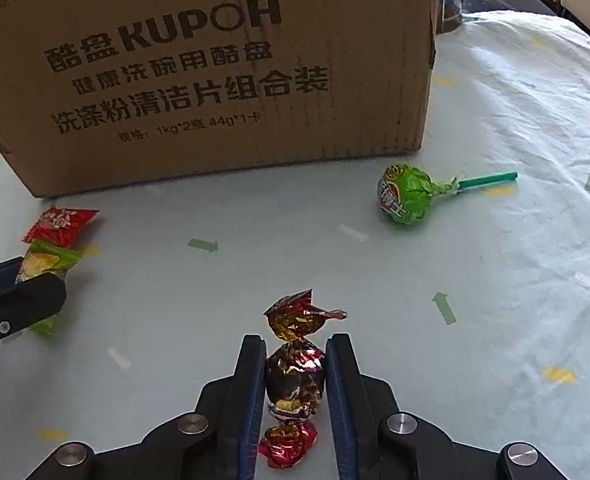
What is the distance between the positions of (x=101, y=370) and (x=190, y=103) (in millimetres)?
122

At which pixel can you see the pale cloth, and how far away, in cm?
(585, 244), 15.6 cm

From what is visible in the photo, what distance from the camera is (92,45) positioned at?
0.137m

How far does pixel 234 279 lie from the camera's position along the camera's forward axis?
0.171m

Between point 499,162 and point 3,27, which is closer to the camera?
point 3,27

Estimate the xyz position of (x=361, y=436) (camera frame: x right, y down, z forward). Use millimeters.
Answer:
(13, 38, 72)

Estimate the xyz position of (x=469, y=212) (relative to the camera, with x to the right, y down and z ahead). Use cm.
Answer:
(8.1, -1.3, 17.5)

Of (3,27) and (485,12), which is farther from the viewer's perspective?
(485,12)

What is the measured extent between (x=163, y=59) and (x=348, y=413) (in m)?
0.144

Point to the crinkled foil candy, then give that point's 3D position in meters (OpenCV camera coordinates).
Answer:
(291, 376), at (-0.001, 0.036, 0.103)

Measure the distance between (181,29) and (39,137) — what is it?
0.329ft

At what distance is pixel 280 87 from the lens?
0.163 m

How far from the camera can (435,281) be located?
0.158 m

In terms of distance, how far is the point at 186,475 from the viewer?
0.062 metres

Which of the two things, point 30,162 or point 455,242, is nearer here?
point 455,242

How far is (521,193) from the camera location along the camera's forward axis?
0.178 metres

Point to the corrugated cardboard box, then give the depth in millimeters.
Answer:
(184, 60), 148 millimeters

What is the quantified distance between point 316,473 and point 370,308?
67 millimetres

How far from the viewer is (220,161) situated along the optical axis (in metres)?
0.199

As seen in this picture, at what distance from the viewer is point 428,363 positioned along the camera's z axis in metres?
0.139
